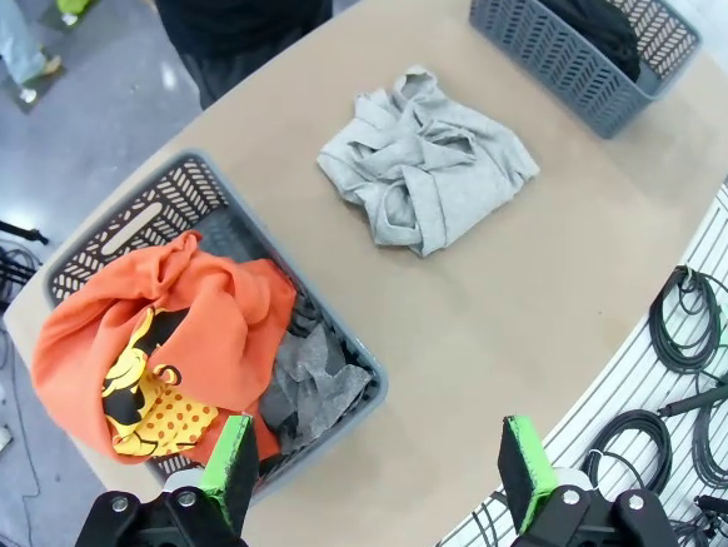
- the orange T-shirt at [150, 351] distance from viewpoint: 0.29 meters.
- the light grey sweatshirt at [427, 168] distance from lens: 0.48 meters.
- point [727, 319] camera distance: 0.65 meters.
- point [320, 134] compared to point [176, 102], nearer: Point [320, 134].
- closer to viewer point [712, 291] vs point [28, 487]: Point [712, 291].
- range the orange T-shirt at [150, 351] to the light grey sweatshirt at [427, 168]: 0.34 meters.
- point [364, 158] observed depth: 0.49 meters.
